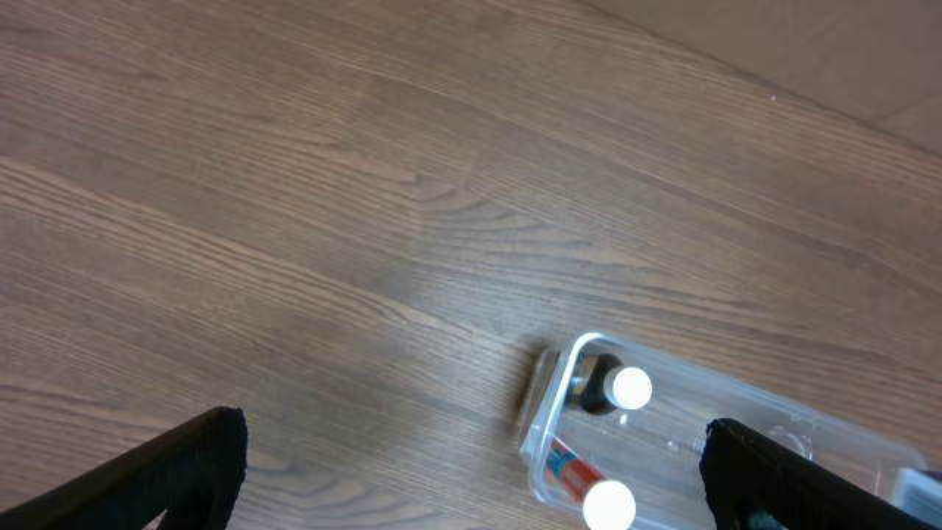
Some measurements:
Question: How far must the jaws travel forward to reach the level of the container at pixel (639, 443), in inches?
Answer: About 10.5 inches, forward only.

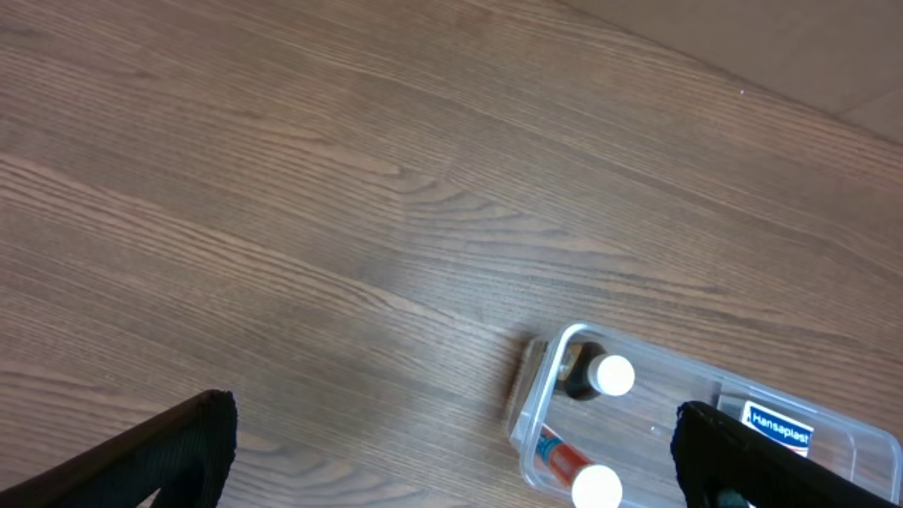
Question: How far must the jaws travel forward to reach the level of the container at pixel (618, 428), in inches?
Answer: About 10.4 inches, forward only.

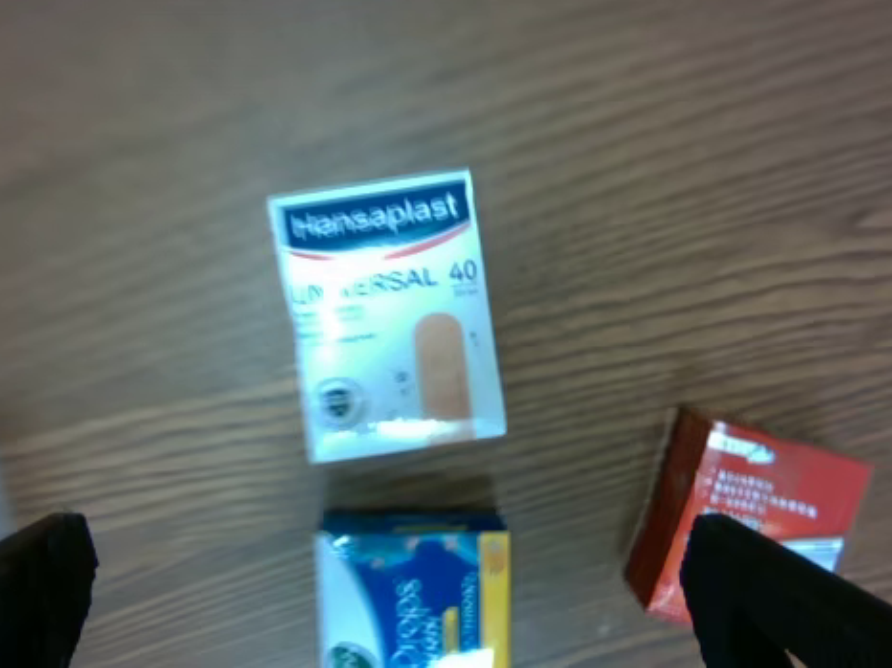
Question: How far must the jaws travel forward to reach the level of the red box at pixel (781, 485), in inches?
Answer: About 5.2 inches, forward only.

